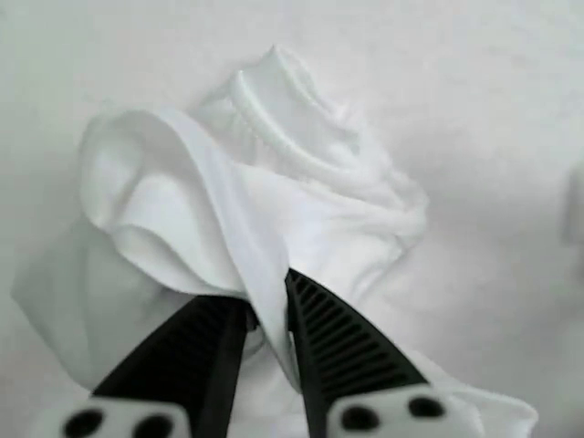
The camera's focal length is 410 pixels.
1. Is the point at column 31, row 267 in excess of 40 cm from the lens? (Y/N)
N.
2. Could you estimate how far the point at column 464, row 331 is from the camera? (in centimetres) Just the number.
18.9
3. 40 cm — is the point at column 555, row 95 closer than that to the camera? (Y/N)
Y.
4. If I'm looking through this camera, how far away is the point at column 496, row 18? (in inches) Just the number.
6.4
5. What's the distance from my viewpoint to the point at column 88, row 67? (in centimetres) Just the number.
17.5
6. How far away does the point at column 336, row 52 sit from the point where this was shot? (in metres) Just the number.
0.168
